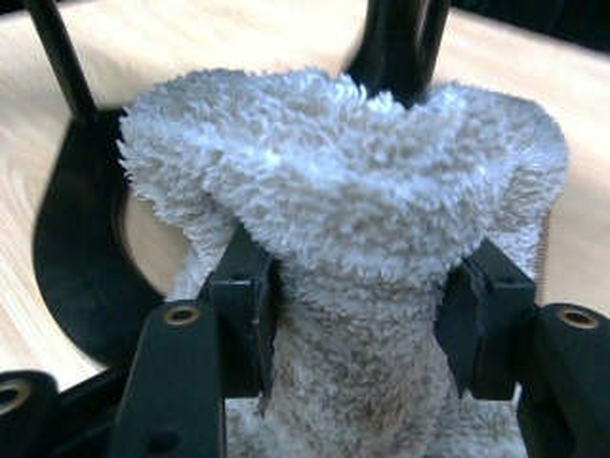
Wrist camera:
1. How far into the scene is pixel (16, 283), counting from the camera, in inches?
8.1 in.
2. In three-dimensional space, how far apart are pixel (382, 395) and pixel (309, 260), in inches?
1.5 in.
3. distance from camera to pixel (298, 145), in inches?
3.4 in.
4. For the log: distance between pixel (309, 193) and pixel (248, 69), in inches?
12.6 in.
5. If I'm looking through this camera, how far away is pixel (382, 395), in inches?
3.7 in.
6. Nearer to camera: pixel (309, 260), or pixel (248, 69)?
Pixel (309, 260).
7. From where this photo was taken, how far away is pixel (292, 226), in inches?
3.4 in.
